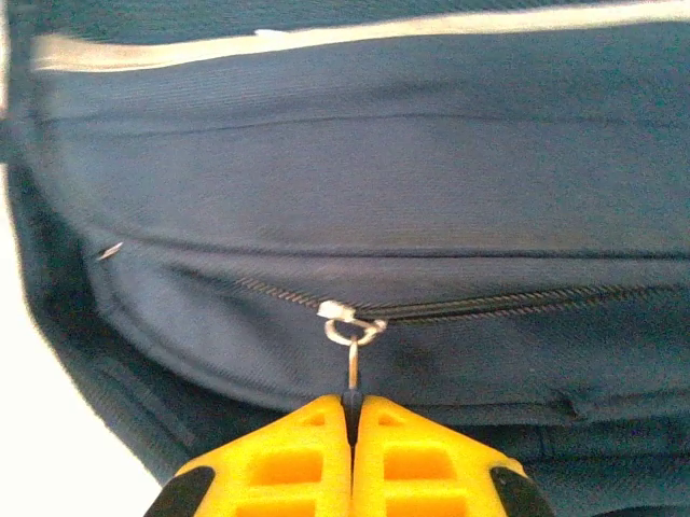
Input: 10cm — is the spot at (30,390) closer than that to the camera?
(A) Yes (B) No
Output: (B) No
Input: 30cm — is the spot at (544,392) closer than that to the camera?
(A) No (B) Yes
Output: (B) Yes
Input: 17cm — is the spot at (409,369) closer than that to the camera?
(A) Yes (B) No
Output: (A) Yes
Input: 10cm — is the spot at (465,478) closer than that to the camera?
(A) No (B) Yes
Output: (B) Yes
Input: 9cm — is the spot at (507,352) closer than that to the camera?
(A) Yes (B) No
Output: (B) No
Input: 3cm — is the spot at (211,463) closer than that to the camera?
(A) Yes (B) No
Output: (B) No
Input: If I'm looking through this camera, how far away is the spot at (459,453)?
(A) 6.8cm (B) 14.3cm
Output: (A) 6.8cm
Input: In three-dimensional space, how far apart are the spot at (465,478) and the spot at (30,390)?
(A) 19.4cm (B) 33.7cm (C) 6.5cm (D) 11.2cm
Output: (A) 19.4cm
